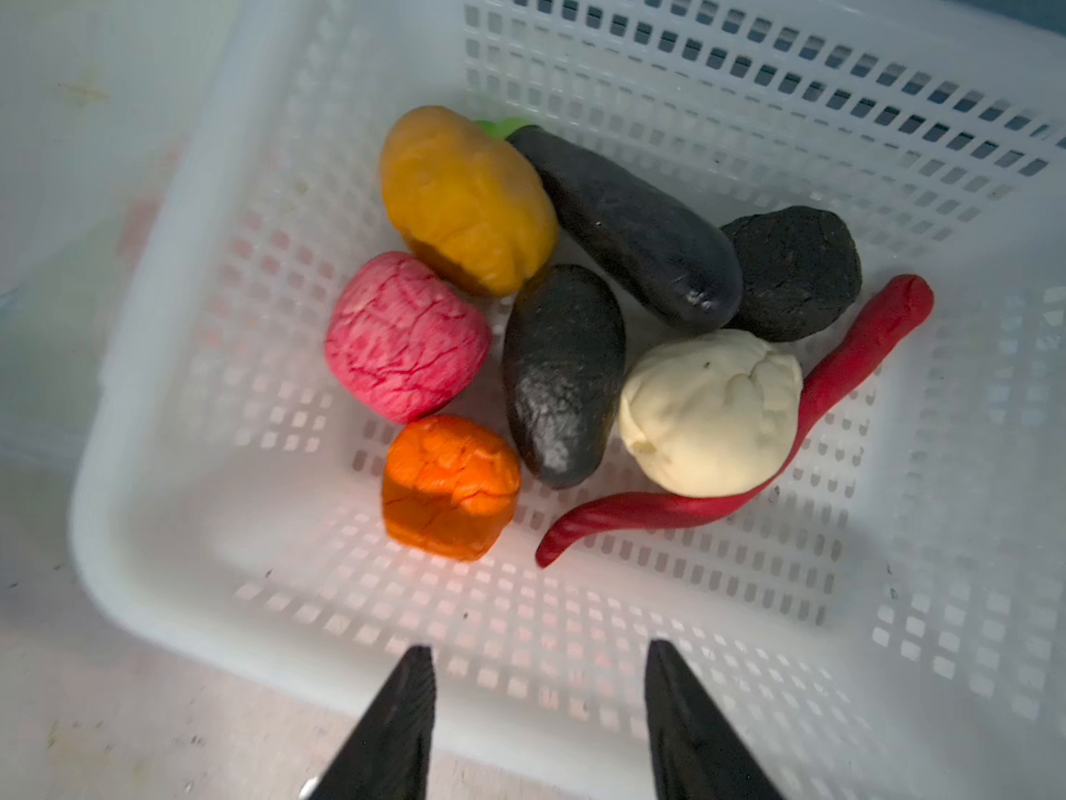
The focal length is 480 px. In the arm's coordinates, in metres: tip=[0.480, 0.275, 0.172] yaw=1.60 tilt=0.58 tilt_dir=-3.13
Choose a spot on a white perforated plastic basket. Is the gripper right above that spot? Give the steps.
White perforated plastic basket: at (688, 69)
Spot straight below the gripper: (524, 534)
Gap right in the image ≈ 0.069 m
Gap up in the image ≈ 0.187 m
Image right, in the arm's axes = (cos(yaw), sin(yaw)) = (cos(1.60), sin(1.60)) = (-0.029, 1.000)
Image up, in the arm's axes = (-sin(yaw), cos(yaw)) = (-1.000, -0.029)
Move = gap right · image right + gap up · image up = 0.069 · (-0.029, 1.000) + 0.187 · (-1.000, -0.029) = (-0.189, 0.064) m
Goal = tip + move = (0.480, 0.275) + (-0.189, 0.064) = (0.291, 0.339) m
Length of the move = √((-0.189)² + 0.064²) = 0.200 m
Lined up (within 0.02 m)? 0.200 ≥ 0.02, so no
